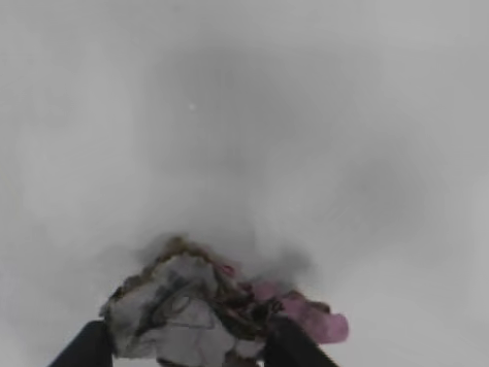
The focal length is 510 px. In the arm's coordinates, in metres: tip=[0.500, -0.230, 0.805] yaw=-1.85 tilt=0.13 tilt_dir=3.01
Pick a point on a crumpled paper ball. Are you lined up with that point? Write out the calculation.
Crumpled paper ball: at (189, 308)
Spot straight below the gripper: (186, 333)
Gap right in the image ≈ 0.001 m
Gap up in the image ≈ 0.012 m
Image right, in the arm's axes = (cos(yaw), sin(yaw)) = (cos(-1.85), sin(-1.85)) = (-0.276, -0.961)
Image up, in the arm's axes = (-sin(yaw), cos(yaw)) = (0.961, -0.276)
Move = gap right × image right + gap up × image up = 0.001 × (-0.276, -0.961) + 0.012 × (0.961, -0.276) = (0.011, -0.004) m
New position = tip + move = (0.500, -0.230) + (0.011, -0.004) = (0.511, -0.234) m
Length of the move = √(0.011² + (-0.004)²) = 0.012 m
Lined up (within 0.02 m)? 0.012 < 0.02, so yes
